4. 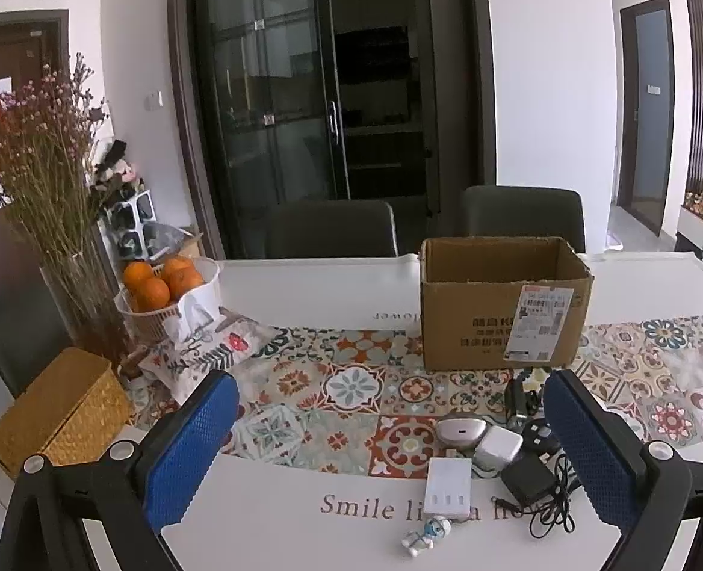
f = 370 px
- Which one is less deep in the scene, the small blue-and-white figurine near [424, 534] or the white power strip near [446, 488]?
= small blue-and-white figurine
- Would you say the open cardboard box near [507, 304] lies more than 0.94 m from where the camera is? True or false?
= false
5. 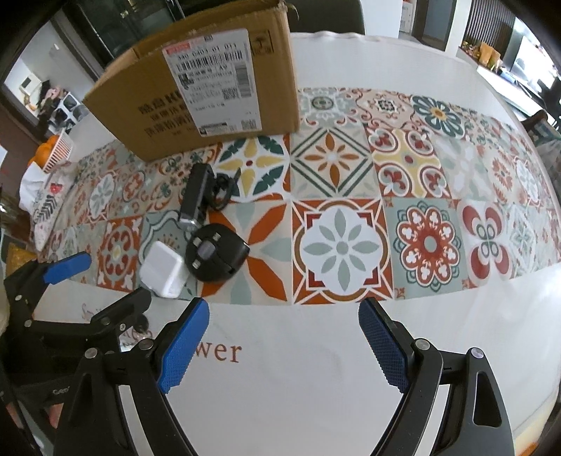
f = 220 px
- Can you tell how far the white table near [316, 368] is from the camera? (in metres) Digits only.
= 0.16
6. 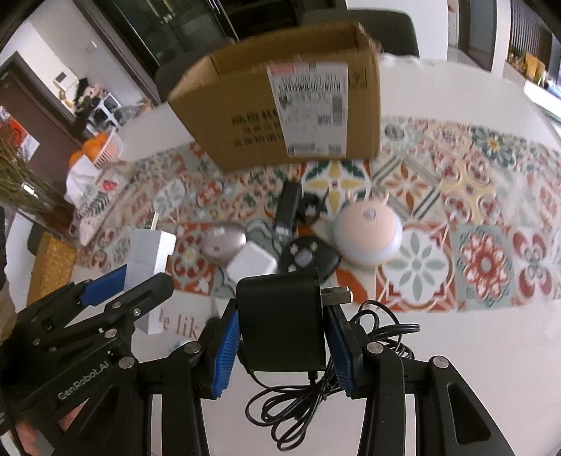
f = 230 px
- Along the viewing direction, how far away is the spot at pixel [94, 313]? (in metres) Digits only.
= 0.31
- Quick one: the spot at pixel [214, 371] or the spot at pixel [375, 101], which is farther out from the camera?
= spot at pixel [375, 101]
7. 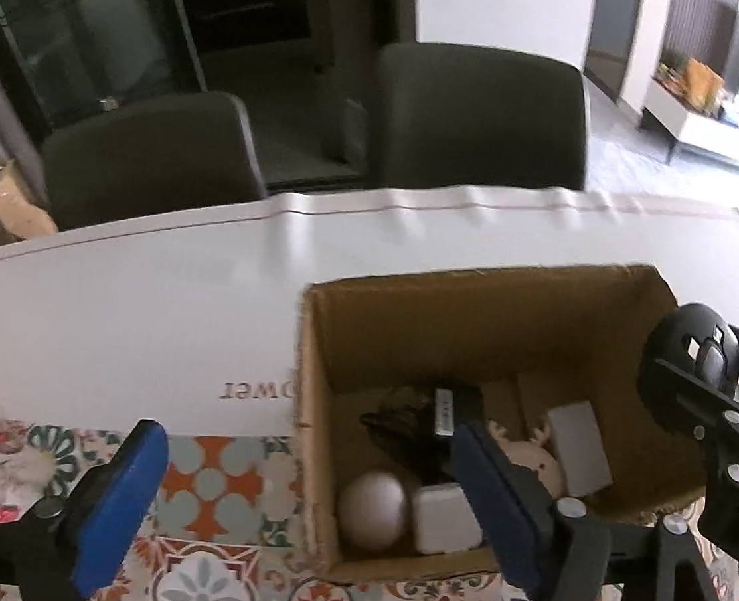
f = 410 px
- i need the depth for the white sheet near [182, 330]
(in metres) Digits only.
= 0.38
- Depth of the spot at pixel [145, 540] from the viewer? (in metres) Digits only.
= 0.26
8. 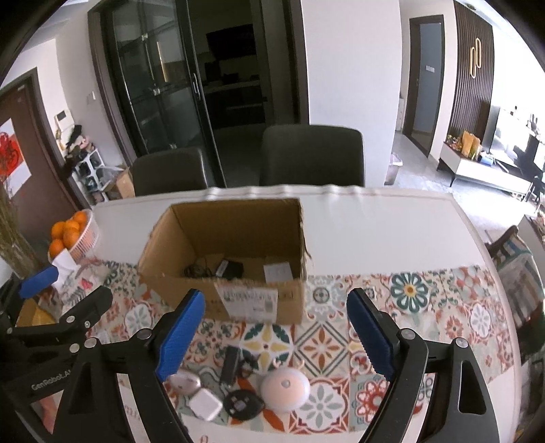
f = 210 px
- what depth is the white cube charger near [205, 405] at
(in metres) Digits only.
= 0.22
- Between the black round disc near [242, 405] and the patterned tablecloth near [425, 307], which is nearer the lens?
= black round disc
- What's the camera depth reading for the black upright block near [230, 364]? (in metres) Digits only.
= 0.27
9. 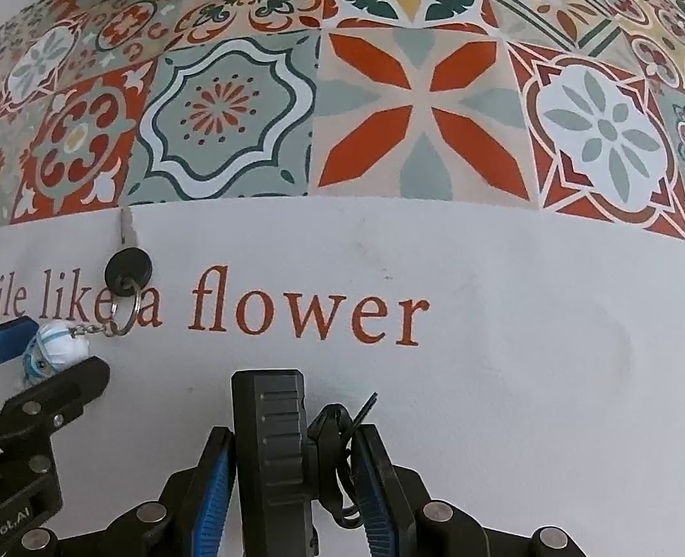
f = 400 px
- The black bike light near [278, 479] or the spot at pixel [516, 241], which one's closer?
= black bike light near [278, 479]
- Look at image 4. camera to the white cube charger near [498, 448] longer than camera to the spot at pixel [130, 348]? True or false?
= false
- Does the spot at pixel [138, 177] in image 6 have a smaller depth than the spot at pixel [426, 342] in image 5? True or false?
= false
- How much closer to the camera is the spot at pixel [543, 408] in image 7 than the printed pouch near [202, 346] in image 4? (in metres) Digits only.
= 0.24
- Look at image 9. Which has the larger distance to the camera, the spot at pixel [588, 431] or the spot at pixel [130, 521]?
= spot at pixel [588, 431]
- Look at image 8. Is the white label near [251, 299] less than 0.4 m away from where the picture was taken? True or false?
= true
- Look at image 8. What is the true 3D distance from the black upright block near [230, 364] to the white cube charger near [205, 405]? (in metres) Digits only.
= 0.08
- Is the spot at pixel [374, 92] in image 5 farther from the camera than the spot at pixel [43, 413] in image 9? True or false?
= true
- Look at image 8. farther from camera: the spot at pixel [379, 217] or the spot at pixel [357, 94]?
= spot at pixel [357, 94]
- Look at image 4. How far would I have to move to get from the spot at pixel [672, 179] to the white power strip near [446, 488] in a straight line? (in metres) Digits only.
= 3.14
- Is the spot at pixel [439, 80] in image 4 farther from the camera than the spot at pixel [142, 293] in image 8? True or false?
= true
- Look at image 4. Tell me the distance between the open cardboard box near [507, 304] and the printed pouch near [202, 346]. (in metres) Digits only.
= 0.46
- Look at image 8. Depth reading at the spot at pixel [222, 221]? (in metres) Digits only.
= 0.36
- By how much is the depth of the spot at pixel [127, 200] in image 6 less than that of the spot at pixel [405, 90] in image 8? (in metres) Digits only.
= 1.87
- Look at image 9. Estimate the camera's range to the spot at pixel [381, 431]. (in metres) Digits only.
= 0.13
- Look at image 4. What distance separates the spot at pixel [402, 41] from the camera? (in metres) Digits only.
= 2.74
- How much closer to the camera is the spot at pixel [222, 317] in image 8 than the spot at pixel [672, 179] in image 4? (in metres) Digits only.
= 1.70
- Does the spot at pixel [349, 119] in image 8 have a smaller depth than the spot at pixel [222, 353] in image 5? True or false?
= false
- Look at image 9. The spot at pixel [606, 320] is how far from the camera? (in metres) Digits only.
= 0.13
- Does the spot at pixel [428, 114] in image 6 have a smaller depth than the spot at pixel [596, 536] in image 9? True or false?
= false
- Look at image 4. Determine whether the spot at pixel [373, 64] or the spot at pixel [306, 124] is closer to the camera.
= spot at pixel [306, 124]
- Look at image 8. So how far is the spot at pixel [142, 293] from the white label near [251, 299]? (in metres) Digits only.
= 0.31
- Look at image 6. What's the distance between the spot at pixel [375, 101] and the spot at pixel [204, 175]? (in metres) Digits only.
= 0.28
